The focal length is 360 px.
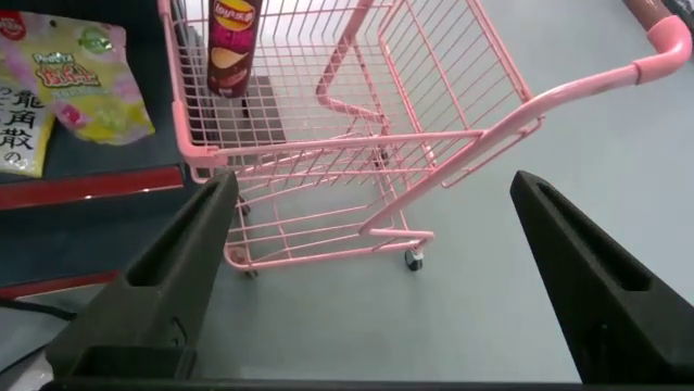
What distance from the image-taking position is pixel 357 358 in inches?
41.30

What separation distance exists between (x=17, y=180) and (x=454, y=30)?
69.34 inches

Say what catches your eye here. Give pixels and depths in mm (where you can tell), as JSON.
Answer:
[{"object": "maroon chip can", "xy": [234, 43], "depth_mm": 488}, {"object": "pink cart", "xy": [357, 141]}]

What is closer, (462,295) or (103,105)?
(103,105)

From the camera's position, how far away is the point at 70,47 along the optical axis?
47.9 cm

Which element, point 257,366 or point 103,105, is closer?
point 103,105

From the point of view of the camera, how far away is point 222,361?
0.969m

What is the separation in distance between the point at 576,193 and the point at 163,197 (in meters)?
1.536

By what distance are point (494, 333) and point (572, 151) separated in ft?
3.000

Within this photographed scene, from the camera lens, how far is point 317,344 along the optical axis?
1039mm

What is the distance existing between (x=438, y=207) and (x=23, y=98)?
1138 mm

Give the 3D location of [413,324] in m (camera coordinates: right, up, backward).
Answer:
(0.208, -0.404, -1.127)

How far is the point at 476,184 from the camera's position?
1382 mm

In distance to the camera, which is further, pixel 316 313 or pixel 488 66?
pixel 488 66

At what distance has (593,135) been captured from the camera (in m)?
1.651

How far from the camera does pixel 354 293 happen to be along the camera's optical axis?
1.121 meters

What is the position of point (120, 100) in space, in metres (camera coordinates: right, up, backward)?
(-0.342, 0.143, -0.542)

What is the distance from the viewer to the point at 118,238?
0.929 metres
